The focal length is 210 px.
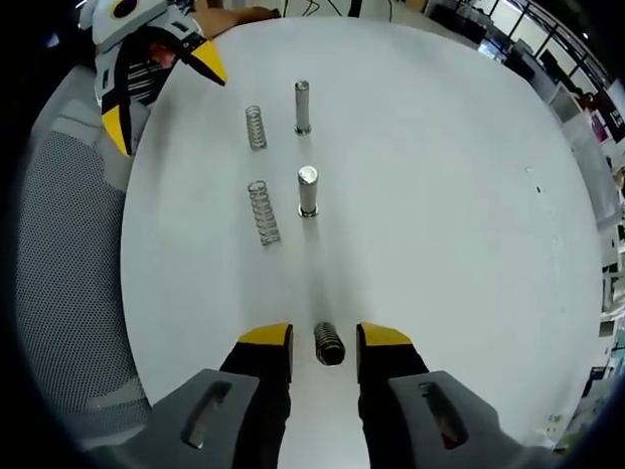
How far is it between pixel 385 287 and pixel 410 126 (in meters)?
0.178

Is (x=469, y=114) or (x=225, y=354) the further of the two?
(x=469, y=114)

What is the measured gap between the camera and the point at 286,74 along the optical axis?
0.723 feet

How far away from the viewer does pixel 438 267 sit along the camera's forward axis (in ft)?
0.531

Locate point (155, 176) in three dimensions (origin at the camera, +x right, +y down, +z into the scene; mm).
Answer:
(-173, -63, 182)

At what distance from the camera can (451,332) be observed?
0.147 metres

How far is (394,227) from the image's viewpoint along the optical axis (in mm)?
170

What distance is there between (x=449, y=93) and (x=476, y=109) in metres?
0.056

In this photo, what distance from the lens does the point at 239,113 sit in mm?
201

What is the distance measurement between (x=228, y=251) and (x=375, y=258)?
0.118 metres

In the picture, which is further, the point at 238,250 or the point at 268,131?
the point at 268,131

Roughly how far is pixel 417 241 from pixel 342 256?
67 mm

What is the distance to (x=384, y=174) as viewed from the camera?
0.183 m

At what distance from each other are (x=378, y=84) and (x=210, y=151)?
0.224 metres

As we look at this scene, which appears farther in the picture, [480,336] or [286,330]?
[480,336]

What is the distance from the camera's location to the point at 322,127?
195mm

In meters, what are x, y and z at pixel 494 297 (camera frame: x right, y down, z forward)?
(0.189, 0.066, 0.154)

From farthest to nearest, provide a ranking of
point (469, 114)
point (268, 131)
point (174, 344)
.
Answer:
point (469, 114)
point (268, 131)
point (174, 344)

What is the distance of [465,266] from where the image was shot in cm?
16.2

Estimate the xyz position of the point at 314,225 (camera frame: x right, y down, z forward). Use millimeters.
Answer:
(2, -7, 169)

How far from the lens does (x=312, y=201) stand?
0.484 ft

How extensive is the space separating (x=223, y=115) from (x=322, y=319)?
23.3cm

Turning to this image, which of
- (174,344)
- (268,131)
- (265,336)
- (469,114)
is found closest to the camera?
(265,336)
